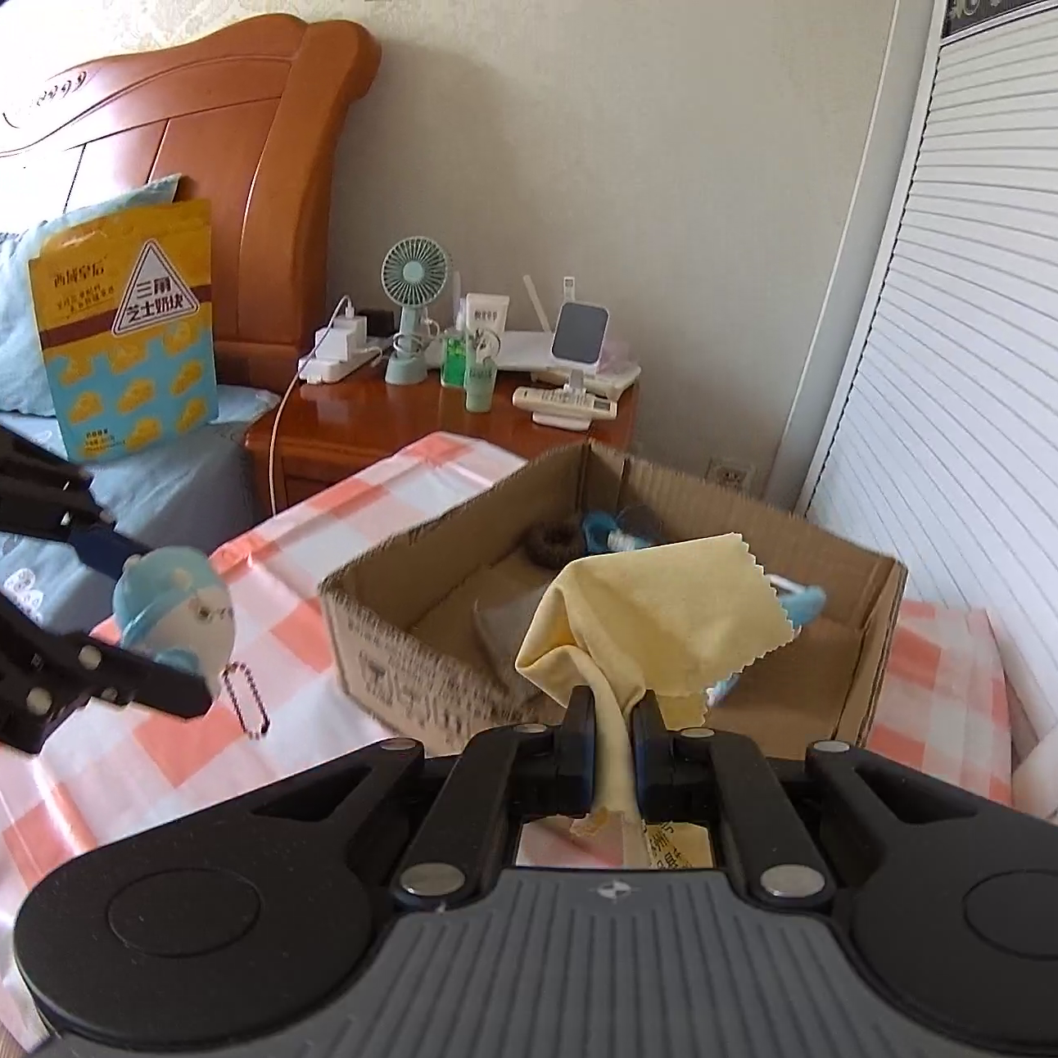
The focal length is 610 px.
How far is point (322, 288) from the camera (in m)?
0.793
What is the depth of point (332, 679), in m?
0.314
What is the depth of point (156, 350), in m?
0.555
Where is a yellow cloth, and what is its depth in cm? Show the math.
Pixel: (673, 619)
Edges: (554, 580), (704, 704)
Size in pixels = √((704 - 554)² + (704 - 580)²) = 195 px
Physical size ≈ 5.0 cm
Distance from the camera = focal length × physical size / size in pixels = 610 × 5.0 / 195 = 15.6 cm
